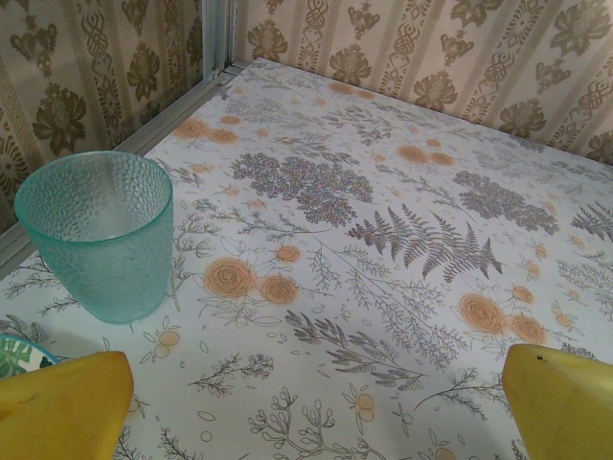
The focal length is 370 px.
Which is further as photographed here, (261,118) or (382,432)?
(261,118)

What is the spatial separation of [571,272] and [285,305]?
30.2cm

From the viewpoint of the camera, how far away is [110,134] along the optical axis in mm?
450

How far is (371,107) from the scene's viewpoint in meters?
0.56

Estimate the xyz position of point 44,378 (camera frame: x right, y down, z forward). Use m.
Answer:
(-0.055, 0.031, 0.077)

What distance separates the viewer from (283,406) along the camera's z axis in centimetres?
23.6

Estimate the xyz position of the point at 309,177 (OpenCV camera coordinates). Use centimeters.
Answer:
(0.0, -5.8, 41.0)

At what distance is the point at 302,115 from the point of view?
0.51 metres

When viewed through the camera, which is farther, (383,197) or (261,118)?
(261,118)

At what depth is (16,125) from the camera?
32.7 centimetres

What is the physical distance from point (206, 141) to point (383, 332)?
0.28m

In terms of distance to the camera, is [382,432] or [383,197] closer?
[382,432]

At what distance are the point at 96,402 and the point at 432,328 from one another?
0.27m

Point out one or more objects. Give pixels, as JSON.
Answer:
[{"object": "teal plastic cup", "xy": [97, 235]}]

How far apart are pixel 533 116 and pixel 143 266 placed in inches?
23.70

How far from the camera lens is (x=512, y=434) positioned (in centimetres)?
24.9

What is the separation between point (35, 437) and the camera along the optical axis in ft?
0.21

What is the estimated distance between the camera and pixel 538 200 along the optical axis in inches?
18.26
